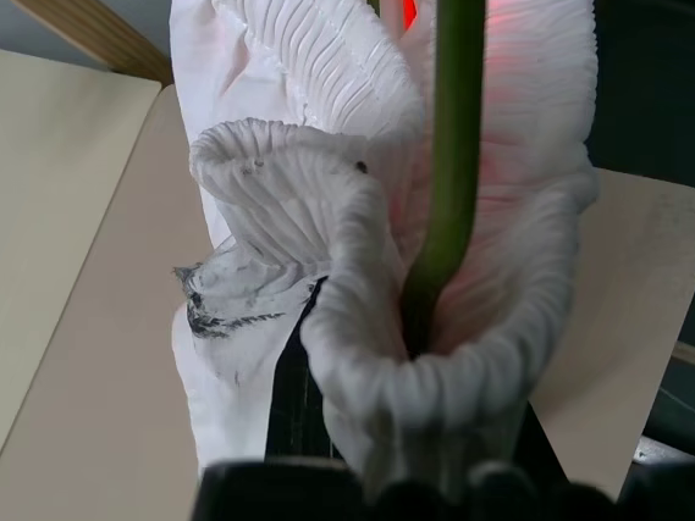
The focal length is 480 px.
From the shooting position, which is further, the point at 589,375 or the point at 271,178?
the point at 589,375

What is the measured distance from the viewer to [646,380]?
0.211m

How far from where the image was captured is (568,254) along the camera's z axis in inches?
3.45

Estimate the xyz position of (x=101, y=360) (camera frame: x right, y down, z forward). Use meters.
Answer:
(-0.178, 0.073, 0.347)

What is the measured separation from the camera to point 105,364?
0.344m

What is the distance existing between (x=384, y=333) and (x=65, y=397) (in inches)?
14.15

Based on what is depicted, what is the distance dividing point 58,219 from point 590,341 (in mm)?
417

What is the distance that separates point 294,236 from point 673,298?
0.672ft

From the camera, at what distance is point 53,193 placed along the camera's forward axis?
42.7 cm

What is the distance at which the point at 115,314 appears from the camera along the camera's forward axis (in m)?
0.354

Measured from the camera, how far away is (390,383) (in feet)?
0.218

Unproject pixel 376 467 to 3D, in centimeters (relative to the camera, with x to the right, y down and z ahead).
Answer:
(0.4, 2.8, 6.6)

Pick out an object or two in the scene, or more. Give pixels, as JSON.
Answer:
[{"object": "thin green rod", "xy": [451, 143]}]

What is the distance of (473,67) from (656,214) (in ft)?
0.648

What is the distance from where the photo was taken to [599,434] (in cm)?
21.4

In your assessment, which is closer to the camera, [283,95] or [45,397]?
[283,95]

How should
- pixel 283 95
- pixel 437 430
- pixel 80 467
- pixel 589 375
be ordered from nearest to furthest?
pixel 437 430 < pixel 283 95 < pixel 589 375 < pixel 80 467

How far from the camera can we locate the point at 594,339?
0.224m
